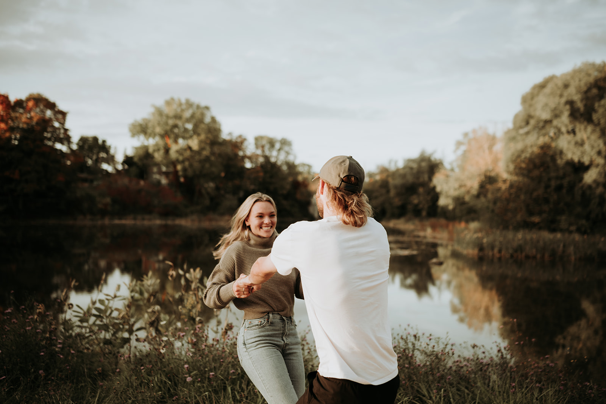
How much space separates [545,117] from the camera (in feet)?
63.4

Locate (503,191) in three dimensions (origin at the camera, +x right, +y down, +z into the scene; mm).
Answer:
(10142, -557, 20078)

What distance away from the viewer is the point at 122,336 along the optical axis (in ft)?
14.7

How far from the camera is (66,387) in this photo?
10.7 feet

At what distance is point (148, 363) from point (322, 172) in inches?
116

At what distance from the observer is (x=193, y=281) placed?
4449 mm

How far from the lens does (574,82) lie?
1806 cm

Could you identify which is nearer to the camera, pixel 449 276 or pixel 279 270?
pixel 279 270

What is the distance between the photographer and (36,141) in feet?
95.0

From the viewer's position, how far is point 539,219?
733 inches

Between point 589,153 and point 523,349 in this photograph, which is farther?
point 589,153

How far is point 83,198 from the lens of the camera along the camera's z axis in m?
31.9

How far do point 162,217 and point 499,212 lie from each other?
27.6 meters

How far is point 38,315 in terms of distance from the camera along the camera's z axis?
13.9 feet

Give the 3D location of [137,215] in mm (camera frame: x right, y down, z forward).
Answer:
(-14571, 1199, 34844)

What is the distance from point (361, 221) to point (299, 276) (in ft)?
3.78

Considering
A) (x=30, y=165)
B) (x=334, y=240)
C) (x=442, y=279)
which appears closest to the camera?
(x=334, y=240)

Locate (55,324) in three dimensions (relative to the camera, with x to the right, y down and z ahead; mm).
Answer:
(-2994, 1480, 4793)

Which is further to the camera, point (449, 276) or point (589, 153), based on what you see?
point (589, 153)

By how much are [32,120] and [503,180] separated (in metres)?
31.8

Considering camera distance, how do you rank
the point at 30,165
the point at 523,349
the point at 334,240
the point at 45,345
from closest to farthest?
the point at 334,240
the point at 45,345
the point at 523,349
the point at 30,165

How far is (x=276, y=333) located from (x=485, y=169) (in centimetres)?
2790

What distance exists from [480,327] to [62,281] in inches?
389
